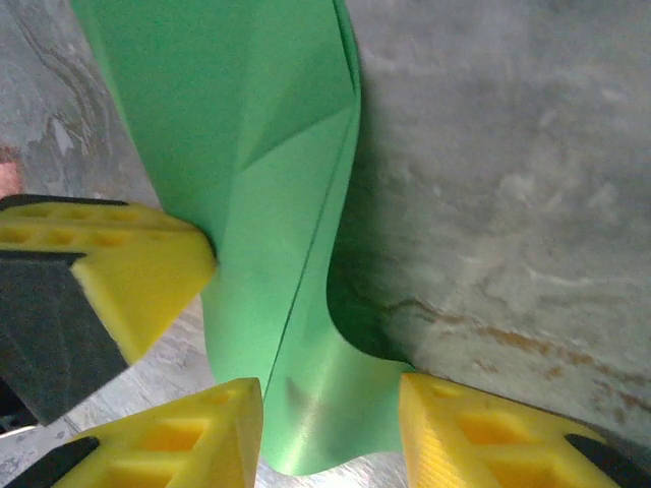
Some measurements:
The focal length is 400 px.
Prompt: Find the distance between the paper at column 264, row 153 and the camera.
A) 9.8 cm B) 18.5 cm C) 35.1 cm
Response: A

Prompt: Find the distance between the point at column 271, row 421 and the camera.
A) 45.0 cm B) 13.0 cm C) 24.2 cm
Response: B

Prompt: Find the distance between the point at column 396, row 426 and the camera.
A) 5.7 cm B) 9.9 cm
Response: B

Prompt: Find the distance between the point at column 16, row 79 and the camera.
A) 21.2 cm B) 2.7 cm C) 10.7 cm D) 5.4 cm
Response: A

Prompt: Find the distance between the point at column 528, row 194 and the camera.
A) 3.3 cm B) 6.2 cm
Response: B

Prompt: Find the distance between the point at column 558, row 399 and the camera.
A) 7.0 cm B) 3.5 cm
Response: A

